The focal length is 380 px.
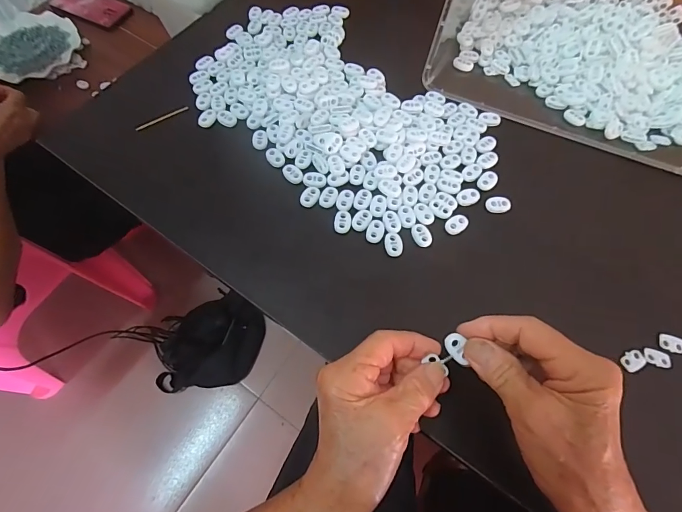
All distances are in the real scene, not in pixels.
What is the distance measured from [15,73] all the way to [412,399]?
0.90 m

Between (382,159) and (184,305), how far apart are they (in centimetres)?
88.7

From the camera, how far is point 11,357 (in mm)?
797

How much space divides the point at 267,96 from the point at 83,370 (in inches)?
40.24

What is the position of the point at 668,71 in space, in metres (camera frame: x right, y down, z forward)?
(0.343, -0.194, 0.410)

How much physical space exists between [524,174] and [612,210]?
85 millimetres

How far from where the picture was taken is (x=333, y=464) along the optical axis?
22.7cm

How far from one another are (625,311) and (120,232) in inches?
35.27

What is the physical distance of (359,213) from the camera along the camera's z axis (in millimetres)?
356

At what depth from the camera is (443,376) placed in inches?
10.50

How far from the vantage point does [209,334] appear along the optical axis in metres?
1.00

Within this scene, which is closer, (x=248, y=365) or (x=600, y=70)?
(x=600, y=70)

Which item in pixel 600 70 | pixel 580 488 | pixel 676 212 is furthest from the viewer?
pixel 600 70

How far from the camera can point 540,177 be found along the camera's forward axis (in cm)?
38.6

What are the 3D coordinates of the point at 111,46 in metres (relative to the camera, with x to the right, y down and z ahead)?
(-0.469, -0.426, 0.741)

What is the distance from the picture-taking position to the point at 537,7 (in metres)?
0.43

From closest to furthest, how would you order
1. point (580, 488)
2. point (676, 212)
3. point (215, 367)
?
point (580, 488)
point (676, 212)
point (215, 367)

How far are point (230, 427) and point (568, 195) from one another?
3.003 feet

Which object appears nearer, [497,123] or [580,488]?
[580,488]

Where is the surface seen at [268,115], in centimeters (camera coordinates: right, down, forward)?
(-7.7, -14.7, 39.1)

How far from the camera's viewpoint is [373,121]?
0.38 m

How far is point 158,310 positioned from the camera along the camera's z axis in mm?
1073
